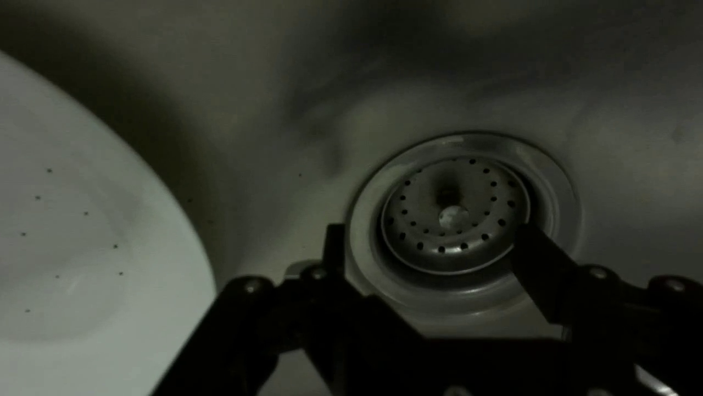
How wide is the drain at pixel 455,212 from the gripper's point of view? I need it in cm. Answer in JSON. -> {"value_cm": 7.4}
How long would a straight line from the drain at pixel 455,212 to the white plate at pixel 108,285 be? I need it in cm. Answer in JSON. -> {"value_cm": 17.9}
